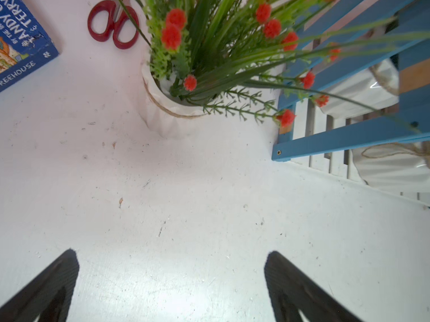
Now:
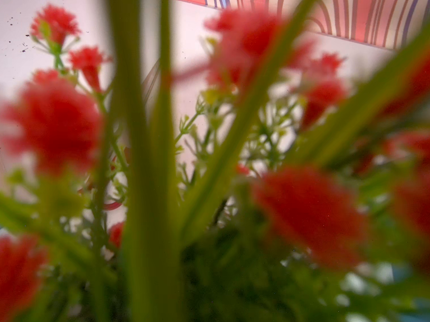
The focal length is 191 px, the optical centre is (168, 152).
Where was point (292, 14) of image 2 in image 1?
out of view
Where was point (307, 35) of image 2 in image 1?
out of view
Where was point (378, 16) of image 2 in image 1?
out of view
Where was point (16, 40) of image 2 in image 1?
out of view
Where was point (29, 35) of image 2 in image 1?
out of view
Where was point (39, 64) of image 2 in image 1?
out of view
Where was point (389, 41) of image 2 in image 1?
out of view
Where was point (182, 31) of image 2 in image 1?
out of view
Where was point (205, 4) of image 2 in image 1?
out of view
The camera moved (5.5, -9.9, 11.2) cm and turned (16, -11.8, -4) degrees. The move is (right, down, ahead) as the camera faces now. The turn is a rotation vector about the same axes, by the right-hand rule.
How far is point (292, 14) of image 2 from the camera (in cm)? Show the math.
Match in image 1: out of view, so can't triangulate
Depth by eye ≈ 28.0 cm
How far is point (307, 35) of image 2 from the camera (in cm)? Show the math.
Match in image 1: out of view, so can't triangulate
Depth by eye ≈ 26.8 cm
